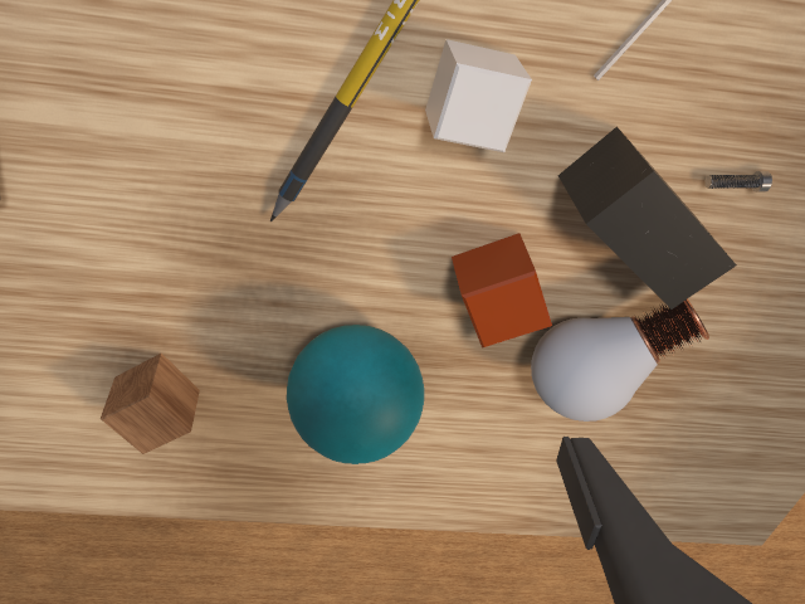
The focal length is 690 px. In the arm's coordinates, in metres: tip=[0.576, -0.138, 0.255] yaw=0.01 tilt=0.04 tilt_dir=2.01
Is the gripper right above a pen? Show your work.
Pen: pixel (344, 101)
Going straight down, the gripper lands at: (306, 81)
Gap right in the image: about 0.015 m
Gap up in the image: about -0.005 m
Image right, in the arm's axes = (cos(yaw), sin(yaw)) = (cos(0.01), sin(0.01)) = (1.000, 0.010)
Image up, in the arm's axes = (-sin(yaw), cos(yaw)) = (-0.010, 1.000)
Move = gap right * image right + gap up * image up = 0.015 * (1.000, 0.010) + (-0.005) * (-0.010, 1.000) = (0.015, -0.005) m
Goal = tip + move = (0.576, -0.138) + (0.015, -0.005) = (0.591, -0.143) m
Length of the move = sqrt(0.015^2 + (-0.005)^2) = 0.016 m
Lined up (within 0.02 m)? 0.016 < 0.02, so yes
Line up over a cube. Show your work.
Cube: pixel (501, 291)
Going straight down, the gripper lands at: (306, 81)
Gap right in the image: about 0.082 m
Gap up in the image: about -0.081 m
Image right, in the arm's axes = (cos(yaw), sin(yaw)) = (cos(0.01), sin(0.01)) = (1.000, 0.010)
Image up, in the arm's axes = (-sin(yaw), cos(yaw)) = (-0.010, 1.000)
Move = gap right * image right + gap up * image up = 0.082 * (1.000, 0.010) + (-0.081) * (-0.010, 1.000) = (0.083, -0.080) m
Goal = tip + move = (0.576, -0.138) + (0.083, -0.080) = (0.659, -0.218) m
Length of the move = sqrt(0.083^2 + (-0.080)^2) = 0.115 m
Lined up before moving (within 0.02 m)? 0.115 >= 0.02, so no
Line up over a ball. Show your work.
Ball: pixel (355, 394)
Going straight down, the gripper lands at: (306, 81)
Gap right in the image: about 0.017 m
Gap up in the image: about -0.118 m
Image right, in the arm's axes = (cos(yaw), sin(yaw)) = (cos(0.01), sin(0.01)) = (1.000, 0.010)
Image up, in the arm's axes = (-sin(yaw), cos(yaw)) = (-0.010, 1.000)
Move = gap right * image right + gap up * image up = 0.017 * (1.000, 0.010) + (-0.118) * (-0.010, 1.000) = (0.018, -0.118) m
Goal = tip + move = (0.576, -0.138) + (0.018, -0.118) = (0.594, -0.256) m
Length of the move = sqrt(0.018^2 + (-0.118)^2) = 0.119 m
Lined up before moving (within 0.02 m)? 0.119 >= 0.02, so no
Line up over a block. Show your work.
Block: pixel (476, 96)
Going straight down, the gripper lands at: (306, 81)
Gap right in the image: about 0.062 m
Gap up in the image: about 0.005 m, after correcting for the viewing angle (in raw pixels, the point is below the landing spot)
Image right, in the arm's axes = (cos(yaw), sin(yaw)) = (cos(0.01), sin(0.01)) = (1.000, 0.010)
Image up, in the arm's axes = (-sin(yaw), cos(yaw)) = (-0.010, 1.000)
Move = gap right * image right + gap up * image up = 0.062 * (1.000, 0.010) + 0.005 * (-0.010, 1.000) = (0.062, 0.006) m
Goal = tip + move = (0.576, -0.138) + (0.062, 0.006) = (0.638, -0.132) m
Length of the move = sqrt(0.062^2 + 0.006^2) = 0.062 m
Lined up before moving (within 0.02 m)? 0.062 >= 0.02, so no
